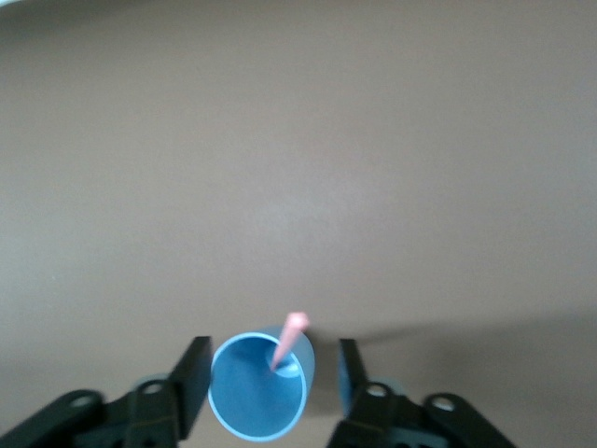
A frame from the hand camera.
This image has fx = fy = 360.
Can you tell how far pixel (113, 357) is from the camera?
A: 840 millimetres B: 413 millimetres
B

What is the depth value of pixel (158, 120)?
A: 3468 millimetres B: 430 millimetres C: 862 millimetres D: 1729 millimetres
B

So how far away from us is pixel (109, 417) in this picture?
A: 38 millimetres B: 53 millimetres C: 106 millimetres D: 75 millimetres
C

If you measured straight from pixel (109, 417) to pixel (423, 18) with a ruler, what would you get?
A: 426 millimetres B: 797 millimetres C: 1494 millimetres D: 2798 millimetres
A

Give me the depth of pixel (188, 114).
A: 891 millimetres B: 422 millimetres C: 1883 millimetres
B

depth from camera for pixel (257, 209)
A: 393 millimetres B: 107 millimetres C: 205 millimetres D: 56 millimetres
A

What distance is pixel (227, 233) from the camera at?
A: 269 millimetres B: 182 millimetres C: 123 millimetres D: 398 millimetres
D

